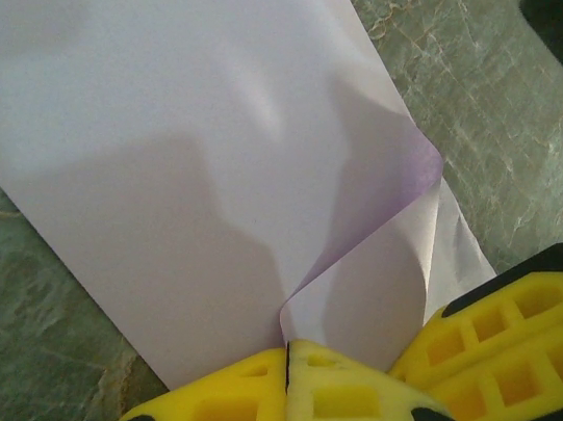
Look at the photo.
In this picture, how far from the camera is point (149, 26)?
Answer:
84 millimeters.
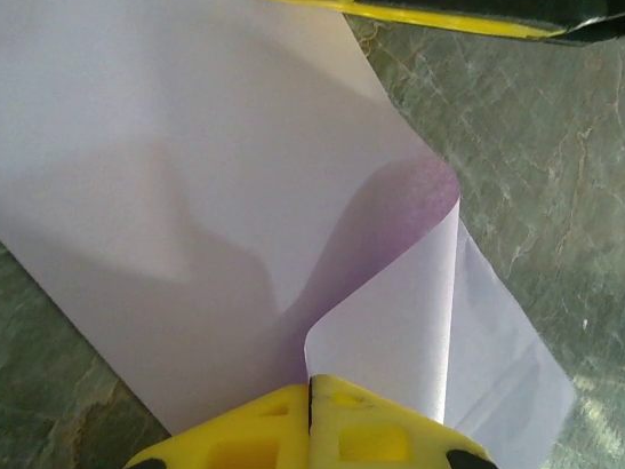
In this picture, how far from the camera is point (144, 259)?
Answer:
86 millimeters.
